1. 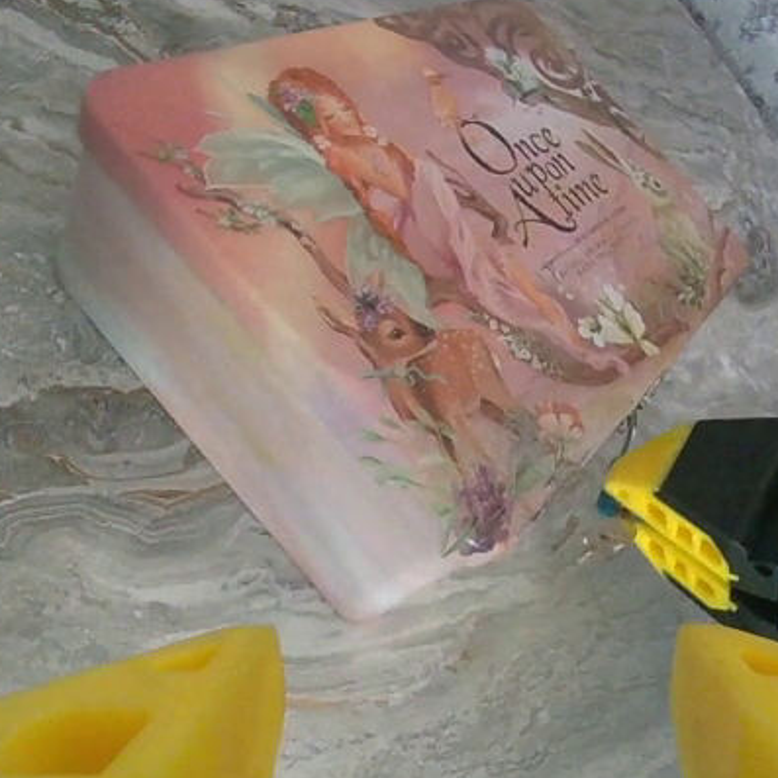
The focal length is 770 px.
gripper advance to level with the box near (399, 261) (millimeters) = 165
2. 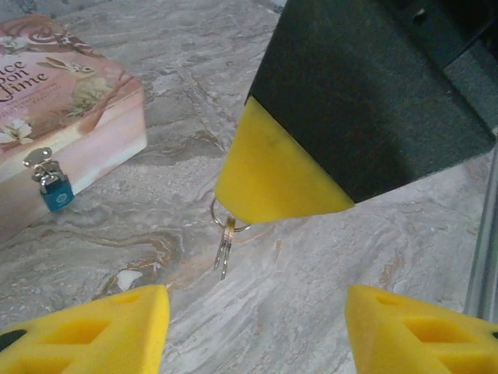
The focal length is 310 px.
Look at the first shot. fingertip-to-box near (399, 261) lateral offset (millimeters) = left by 21
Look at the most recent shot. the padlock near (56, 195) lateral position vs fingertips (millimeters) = left by 182
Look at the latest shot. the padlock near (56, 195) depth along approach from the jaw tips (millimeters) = 177
